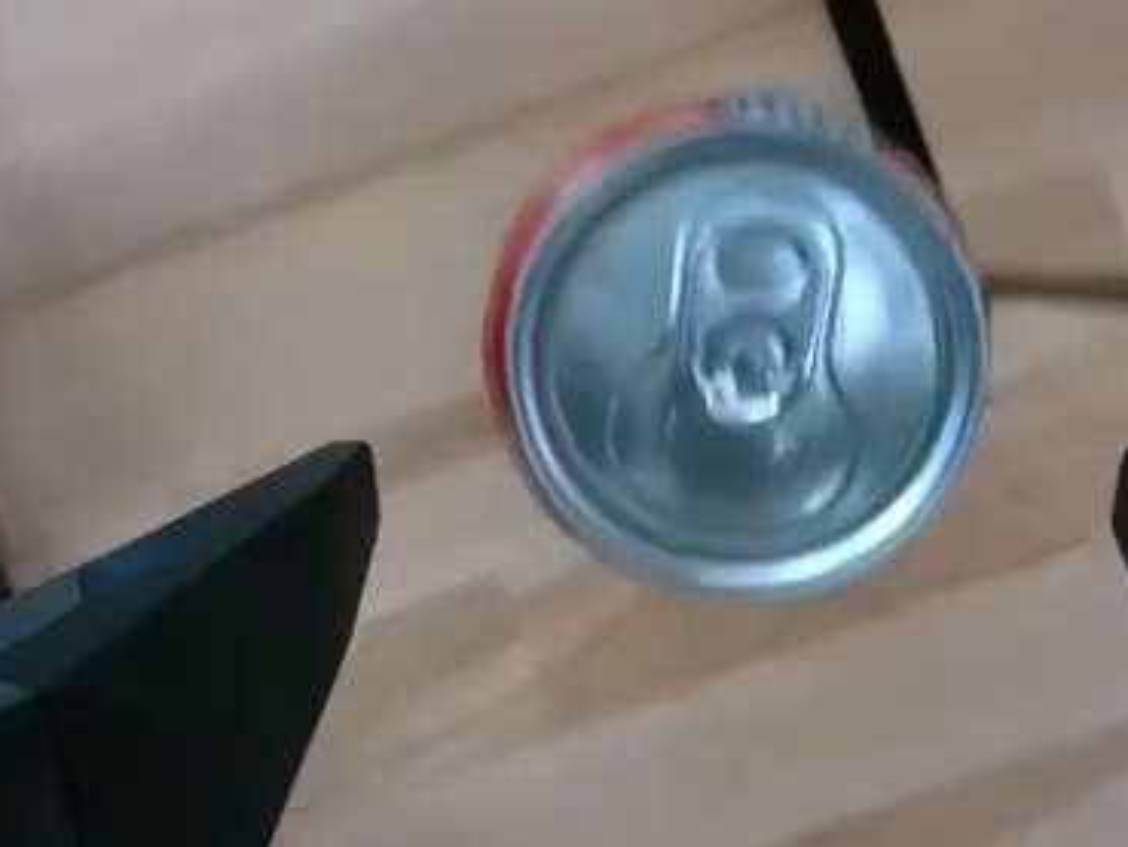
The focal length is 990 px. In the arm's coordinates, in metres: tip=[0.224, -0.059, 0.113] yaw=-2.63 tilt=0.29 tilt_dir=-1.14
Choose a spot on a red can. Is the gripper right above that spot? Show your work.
Red can: at (738, 380)
Where the gripper would land: (748, 483)
Gap right in the picture ≈ 0.000 m
Gap up in the picture ≈ 0.012 m
Picture right, in the arm's axes = (cos(yaw), sin(yaw)) = (cos(-2.63), sin(-2.63)) = (-0.872, -0.490)
Picture up, in the arm's axes = (-sin(yaw), cos(yaw)) = (0.490, -0.872)
Move = gap right × picture right + gap up × picture up = 0.000 × (-0.872, -0.490) + 0.012 × (0.490, -0.872) = (0.006, -0.010) m
Target = tip + move = (0.224, -0.059) + (0.006, -0.010) = (0.230, -0.069) m
Distance to move = √(0.006² + (-0.010)²) = 0.012 m
Lined up (within 0.02 m)? 0.012 < 0.02, so yes
